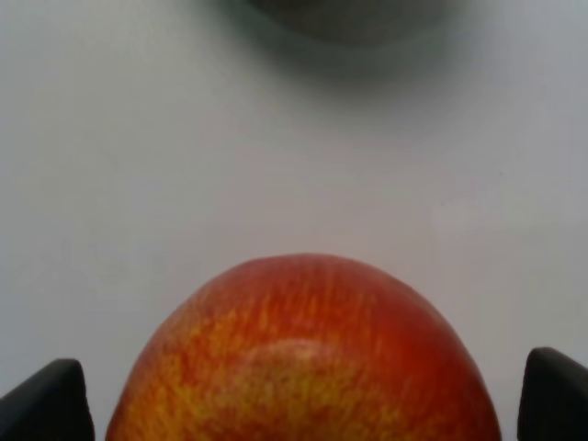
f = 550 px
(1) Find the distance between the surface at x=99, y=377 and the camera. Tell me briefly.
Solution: It's about 15.5 cm away.
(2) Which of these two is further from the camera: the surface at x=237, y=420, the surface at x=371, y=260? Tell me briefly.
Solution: The surface at x=371, y=260 is more distant.
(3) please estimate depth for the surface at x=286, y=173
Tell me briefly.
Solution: Depth: 14.9 cm.
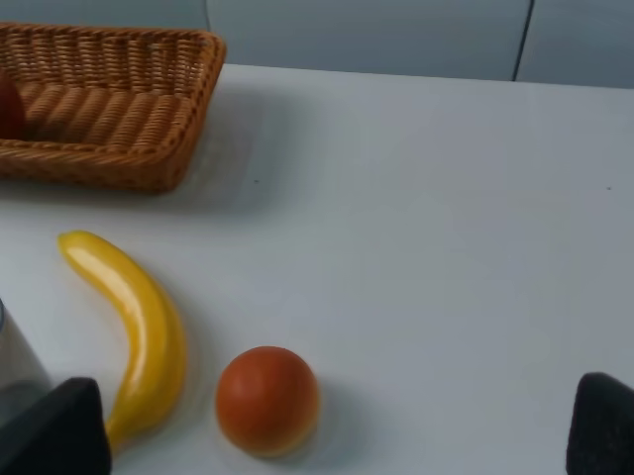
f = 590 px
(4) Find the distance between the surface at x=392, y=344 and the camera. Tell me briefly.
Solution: It's about 42.1 cm away.
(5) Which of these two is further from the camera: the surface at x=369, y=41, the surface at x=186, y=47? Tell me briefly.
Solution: The surface at x=369, y=41 is more distant.
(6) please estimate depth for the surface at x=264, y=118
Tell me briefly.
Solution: Depth: 60.7 cm.
